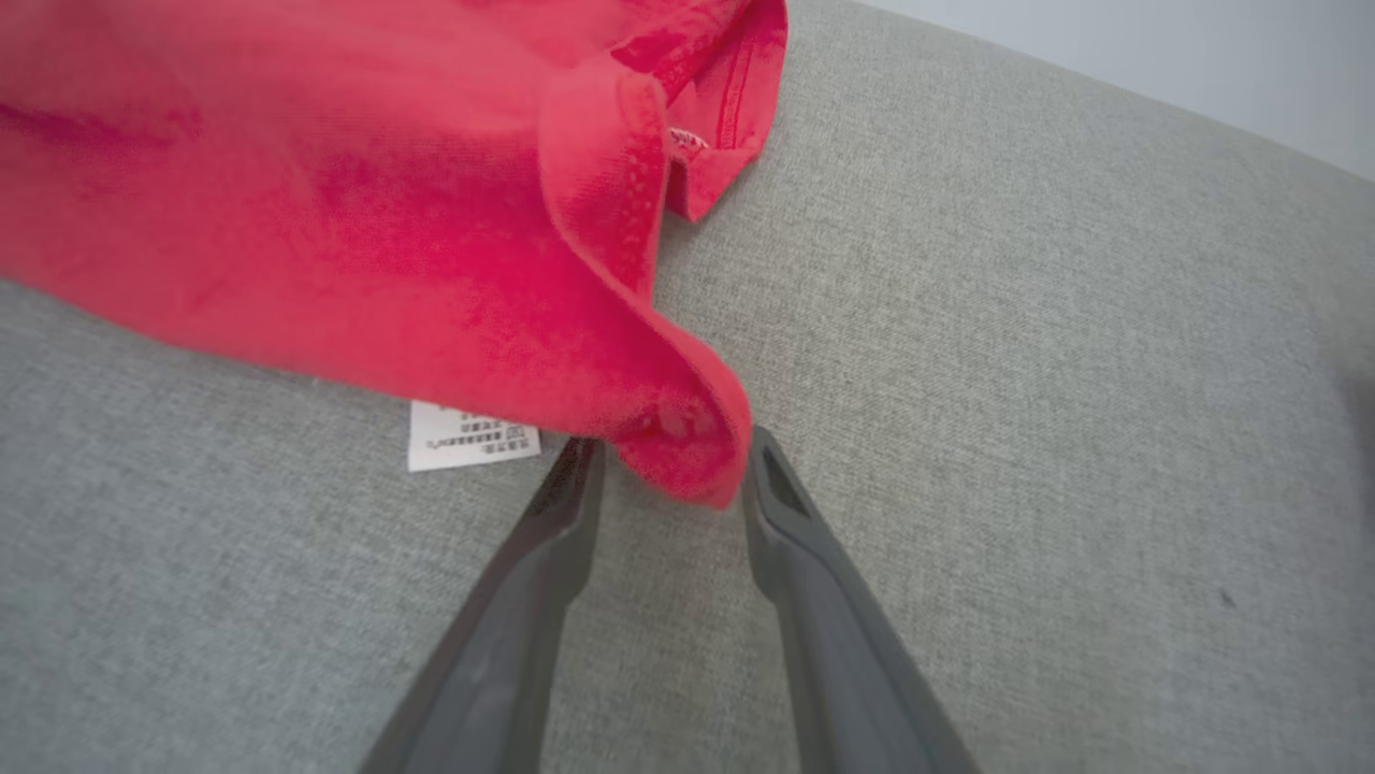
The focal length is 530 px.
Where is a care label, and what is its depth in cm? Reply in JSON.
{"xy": [473, 435], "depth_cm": 10.6}
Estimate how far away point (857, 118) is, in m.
0.176
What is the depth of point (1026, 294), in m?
0.145
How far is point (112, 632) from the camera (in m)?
0.088
